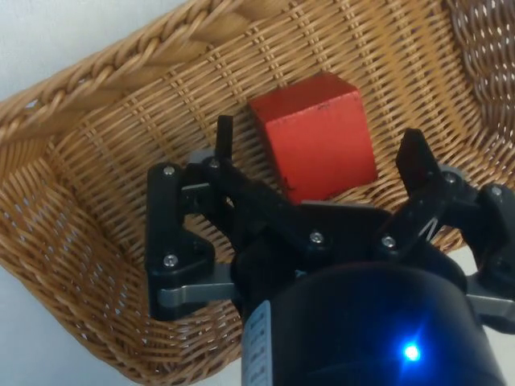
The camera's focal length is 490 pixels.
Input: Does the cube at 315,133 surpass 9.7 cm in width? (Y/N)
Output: N
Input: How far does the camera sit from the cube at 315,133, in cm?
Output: 24.5 cm
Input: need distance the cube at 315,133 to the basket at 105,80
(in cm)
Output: 10.2 cm
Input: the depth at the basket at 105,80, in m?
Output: 0.222 m
